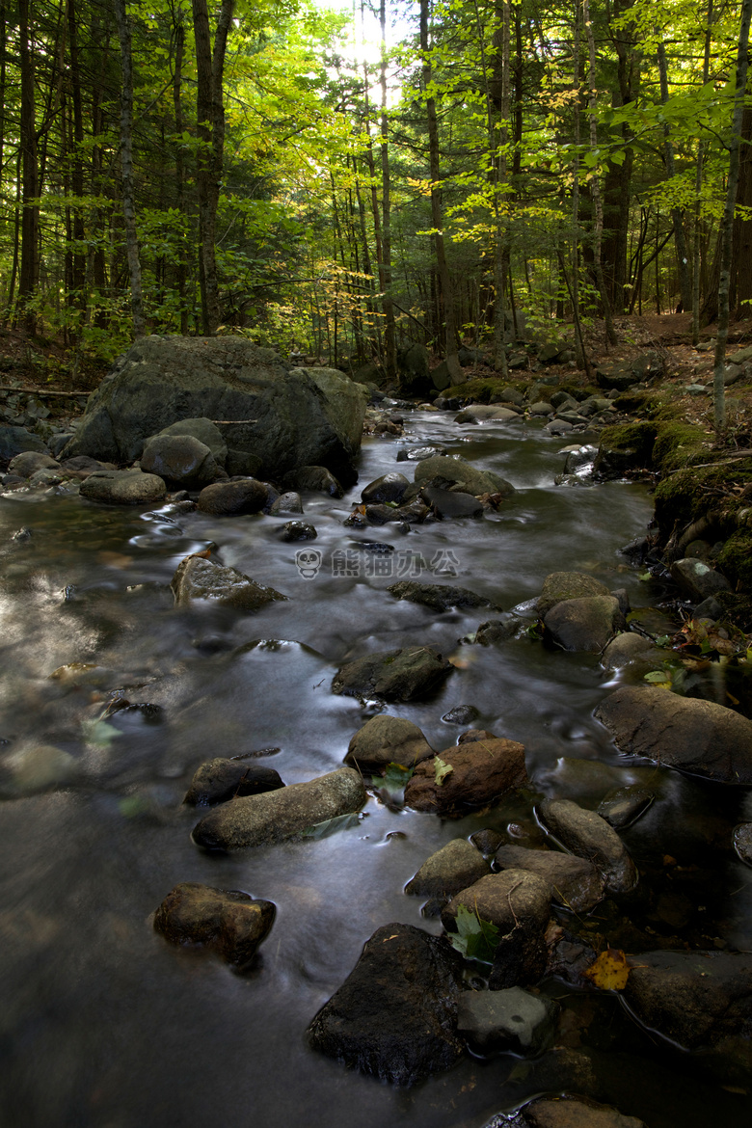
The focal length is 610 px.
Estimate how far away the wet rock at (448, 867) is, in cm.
250.8
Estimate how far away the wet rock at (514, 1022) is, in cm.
194.6
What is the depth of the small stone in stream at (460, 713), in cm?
377.3
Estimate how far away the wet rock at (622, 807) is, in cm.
292.4
